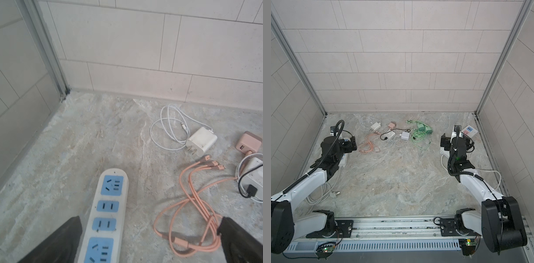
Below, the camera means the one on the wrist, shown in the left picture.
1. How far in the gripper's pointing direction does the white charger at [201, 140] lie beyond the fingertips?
Approximately 9.2 in
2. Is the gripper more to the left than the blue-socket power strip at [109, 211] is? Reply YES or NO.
NO
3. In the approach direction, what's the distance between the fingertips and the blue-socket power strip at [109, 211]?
Approximately 3.9 in
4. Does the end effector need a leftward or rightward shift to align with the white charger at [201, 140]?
Right
